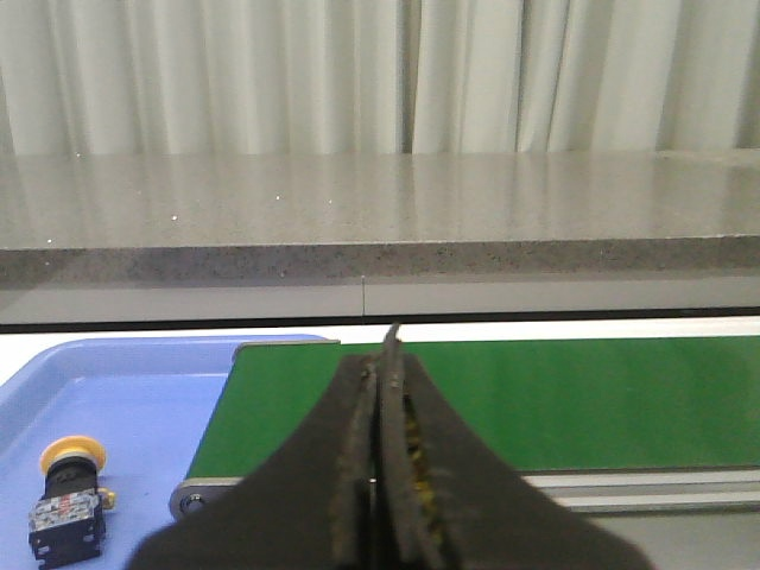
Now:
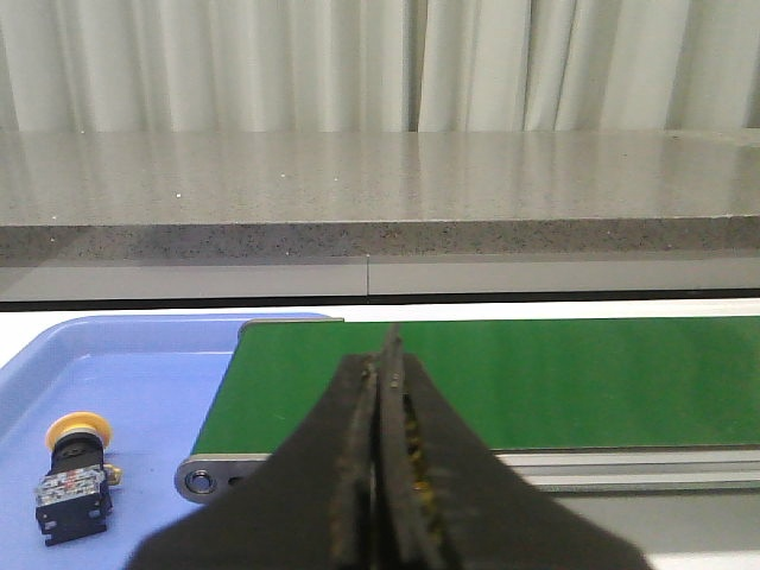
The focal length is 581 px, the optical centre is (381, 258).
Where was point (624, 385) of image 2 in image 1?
[620, 404]
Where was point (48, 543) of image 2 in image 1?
[41, 568]
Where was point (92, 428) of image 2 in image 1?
[86, 451]
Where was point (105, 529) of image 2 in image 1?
[99, 554]
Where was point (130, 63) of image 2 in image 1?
[126, 87]
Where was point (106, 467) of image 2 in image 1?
[100, 491]
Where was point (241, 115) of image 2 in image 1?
[237, 138]
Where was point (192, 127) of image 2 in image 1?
[188, 150]
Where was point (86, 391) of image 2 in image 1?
[79, 415]
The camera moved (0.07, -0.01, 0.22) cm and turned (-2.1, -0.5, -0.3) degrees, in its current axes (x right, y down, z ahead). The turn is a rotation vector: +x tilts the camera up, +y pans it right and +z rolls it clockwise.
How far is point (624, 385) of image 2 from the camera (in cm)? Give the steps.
Match in image 1: (620, 404)
Lens distortion: small
With the camera's turn undone = (620, 404) rotated by (2.1, 0.5, 0.3) degrees = (623, 383)
Disparity in y = 383 - 385 = -2 px, too small to triangulate
Depth by eye ≈ 36.3 cm
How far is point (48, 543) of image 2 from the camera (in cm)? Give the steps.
Match in image 1: (41, 568)
Lens distortion: small
With the camera's turn undone = (41, 568) rotated by (2.1, 0.5, 0.3) degrees = (52, 538)
Disparity in y = 538 - 543 = -5 px, too small to triangulate
Depth by eye ≈ 33.3 cm
